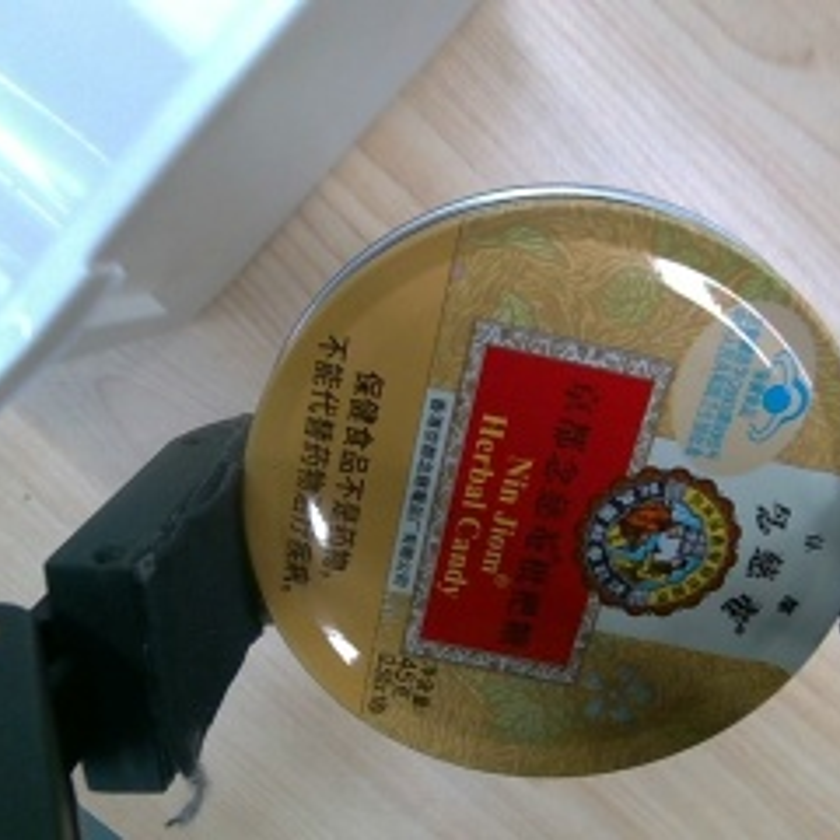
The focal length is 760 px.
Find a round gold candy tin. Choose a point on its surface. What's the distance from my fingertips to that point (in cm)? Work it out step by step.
Where the fingertips would meet: pixel (541, 463), depth ≈ 11.2 cm
Round gold candy tin: pixel (561, 453), depth ≈ 7.9 cm
Ahead = object depth - fingertip depth = 7.9 - 11.2 = -3.3 cm
Right of the fingertips ≈ -0.1 cm
Down from the fingertips ≈ -0.3 cm
Total distance = √(ahead² + right² + down²) = √((-3.3)² + (-0.1)² + (-0.3)²) = 3.3 cm
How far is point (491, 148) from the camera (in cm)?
22.9
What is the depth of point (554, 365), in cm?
7.6
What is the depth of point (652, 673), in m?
0.085
